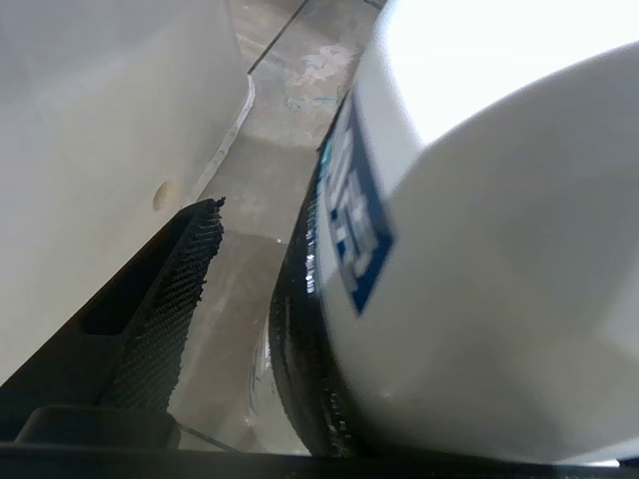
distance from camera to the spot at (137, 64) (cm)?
18.1 centimetres.
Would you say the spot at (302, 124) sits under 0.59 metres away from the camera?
Yep.
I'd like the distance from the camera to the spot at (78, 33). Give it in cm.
14.6 centimetres.
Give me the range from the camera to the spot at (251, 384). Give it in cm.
24.0 centimetres.
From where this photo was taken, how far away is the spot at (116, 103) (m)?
0.177 metres.
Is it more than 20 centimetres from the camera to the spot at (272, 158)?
Yep.
